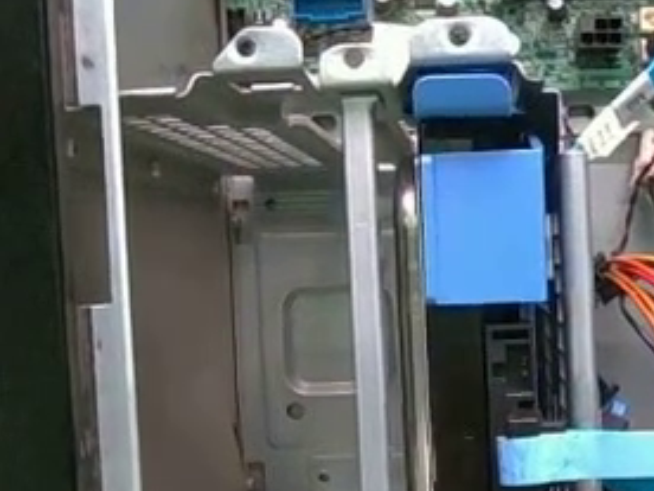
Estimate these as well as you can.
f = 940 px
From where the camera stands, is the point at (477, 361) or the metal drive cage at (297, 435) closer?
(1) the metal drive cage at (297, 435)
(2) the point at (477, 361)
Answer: 2
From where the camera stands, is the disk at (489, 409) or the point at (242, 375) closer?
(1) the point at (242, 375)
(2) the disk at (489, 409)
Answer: 2
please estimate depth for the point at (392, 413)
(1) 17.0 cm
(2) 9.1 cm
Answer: 1
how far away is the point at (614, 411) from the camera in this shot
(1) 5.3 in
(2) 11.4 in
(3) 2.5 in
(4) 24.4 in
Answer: 2
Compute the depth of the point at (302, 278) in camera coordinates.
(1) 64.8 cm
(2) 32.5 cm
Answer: 2
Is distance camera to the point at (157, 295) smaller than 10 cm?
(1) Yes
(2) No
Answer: 2
